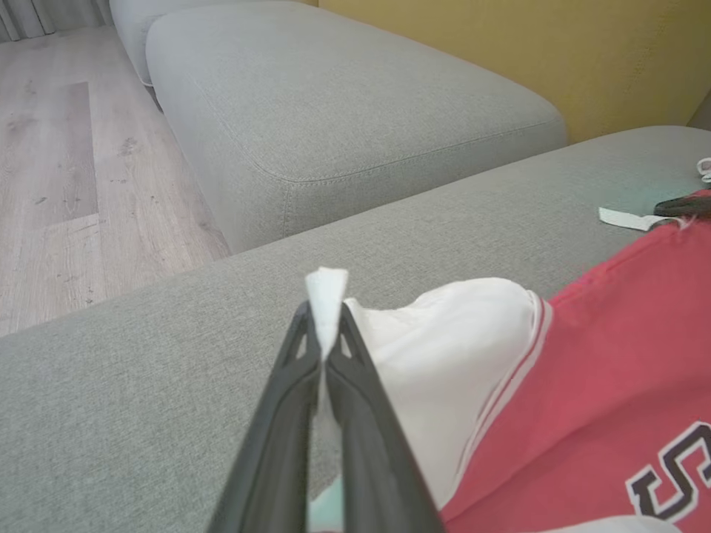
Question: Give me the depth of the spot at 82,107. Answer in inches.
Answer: Roughly 54.7 inches.

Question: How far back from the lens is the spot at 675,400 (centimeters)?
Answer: Roughly 19.3 centimeters.

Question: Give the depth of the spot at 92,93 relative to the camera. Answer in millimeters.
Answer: Roughly 1498 millimeters.

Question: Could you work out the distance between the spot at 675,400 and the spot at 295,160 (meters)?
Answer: Roughly 0.408 meters.

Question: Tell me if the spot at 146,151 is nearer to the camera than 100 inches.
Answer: Yes.

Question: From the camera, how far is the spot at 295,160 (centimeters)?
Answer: Roughly 45.3 centimeters.

